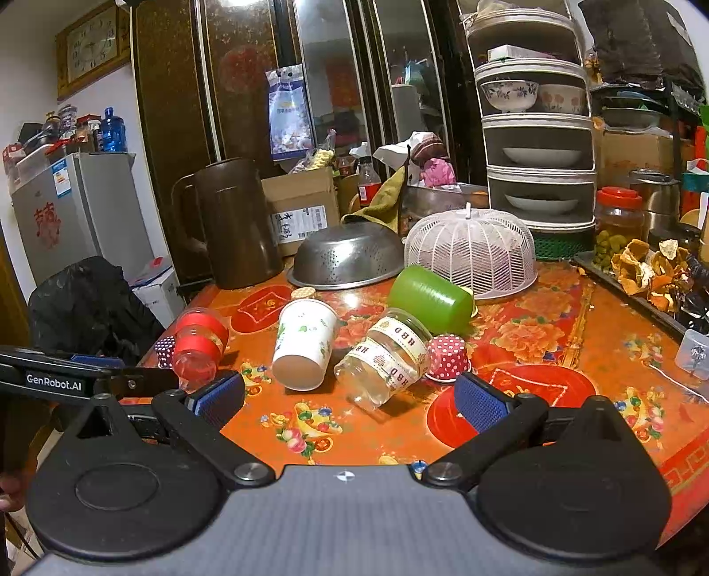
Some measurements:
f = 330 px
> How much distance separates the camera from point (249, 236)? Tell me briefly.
The z-distance from the camera to point (249, 236) is 61.6 centimeters.
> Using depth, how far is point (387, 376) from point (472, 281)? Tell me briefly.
The segment joining point (387, 376) and point (472, 281) has a length of 22.2 centimeters.
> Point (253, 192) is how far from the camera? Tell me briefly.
In this image, the depth of point (253, 192) is roughly 60.5 centimeters.
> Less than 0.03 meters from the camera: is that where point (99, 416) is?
No
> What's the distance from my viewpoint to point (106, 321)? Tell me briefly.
Point (106, 321) lies at roughly 90.8 centimeters from the camera.
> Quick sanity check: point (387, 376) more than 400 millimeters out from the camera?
No
